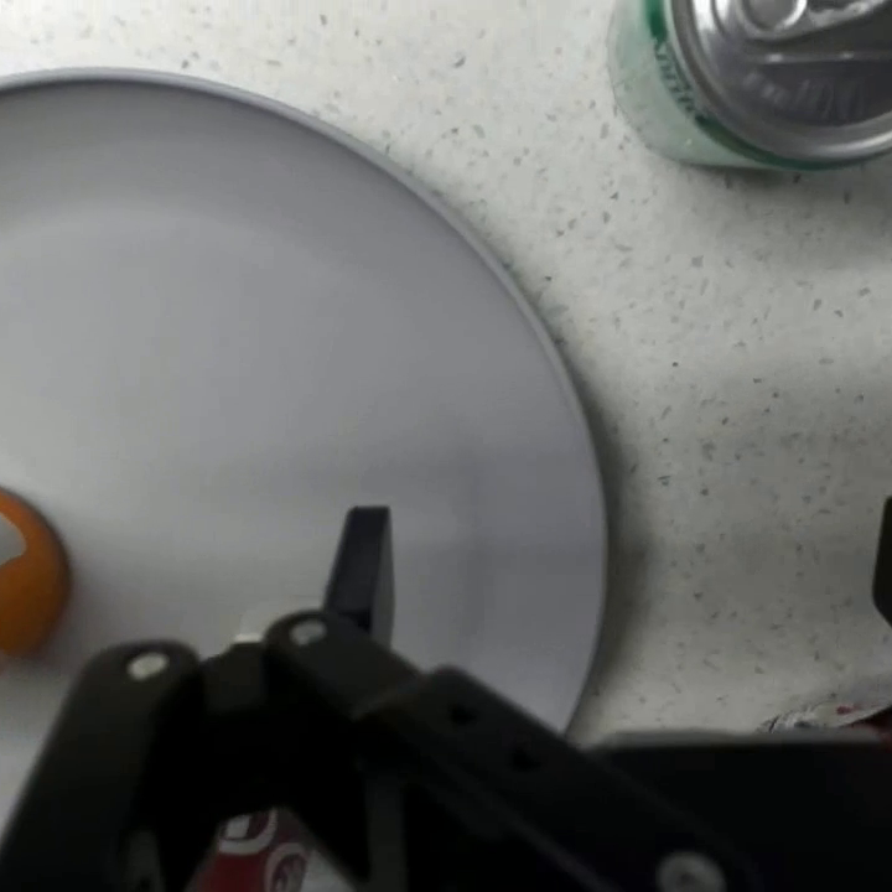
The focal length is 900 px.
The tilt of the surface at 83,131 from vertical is 71 degrees.
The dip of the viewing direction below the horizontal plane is 73 degrees.
